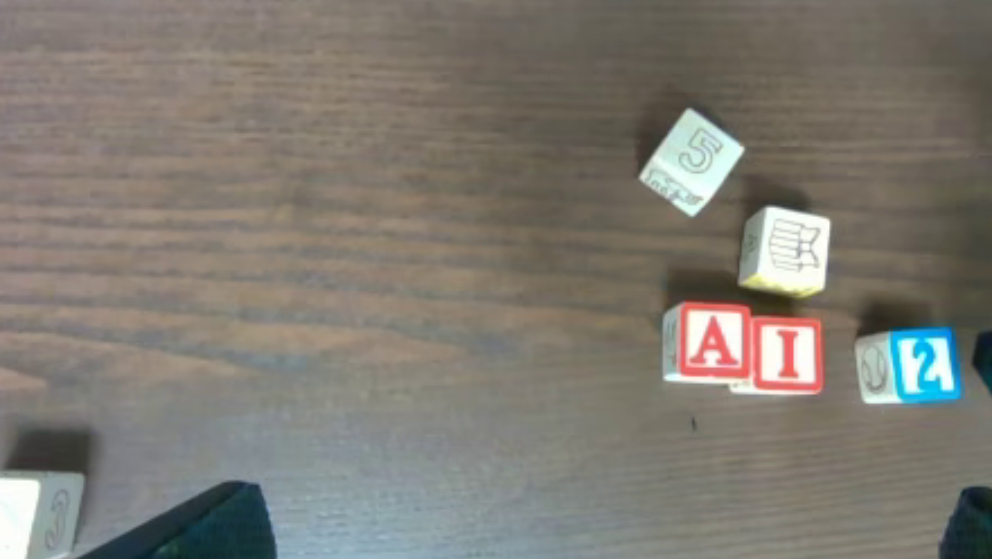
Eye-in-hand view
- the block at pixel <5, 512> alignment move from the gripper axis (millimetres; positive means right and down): [-200, 110]
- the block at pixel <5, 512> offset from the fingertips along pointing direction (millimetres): 111
